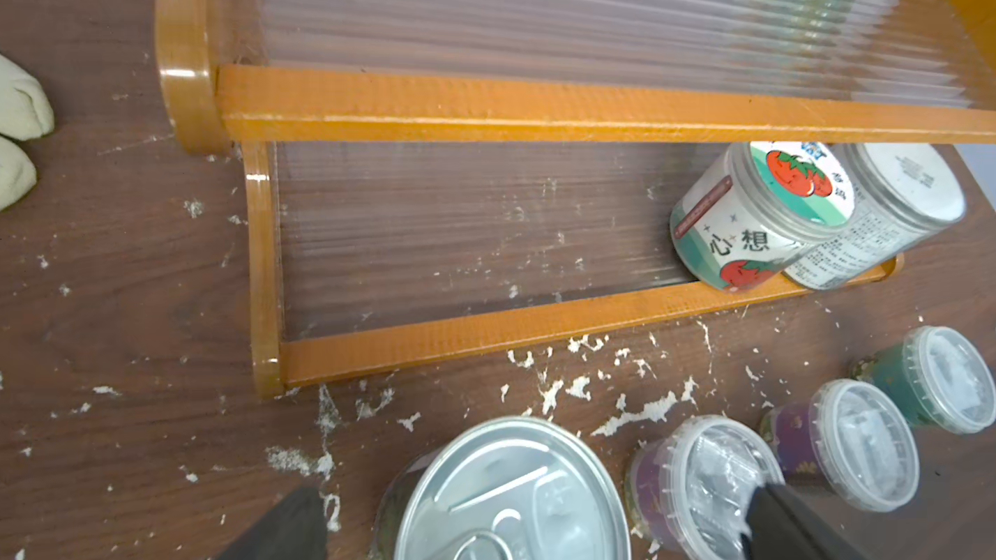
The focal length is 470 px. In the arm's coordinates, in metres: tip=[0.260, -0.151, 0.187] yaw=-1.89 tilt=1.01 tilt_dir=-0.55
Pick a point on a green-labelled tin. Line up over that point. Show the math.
Green-labelled tin: at (510, 546)
Going straight down, the gripper lands at: (466, 511)
Error right in the picture: about 0.015 m
Error up in the picture: about -0.009 m
Picture right, in the arm's axes = (cos(yaw), sin(yaw)) = (cos(-1.89), sin(-1.89)) = (-0.314, -0.949)
Picture up, in the arm's axes = (-sin(yaw), cos(yaw)) = (0.949, -0.314)
Move = error right * picture right + error up * picture up = 0.015 * (-0.314, -0.949) + (-0.009) * (0.949, -0.314) = (-0.013, -0.011) m
Goal = tip + move = (0.260, -0.151) + (-0.013, -0.011) = (0.247, -0.162) m
Length of the move = sqrt((-0.013)^2 + (-0.011)^2) = 0.017 m
Lined up before the move (within 0.02 m)? 0.017 < 0.02, so yes
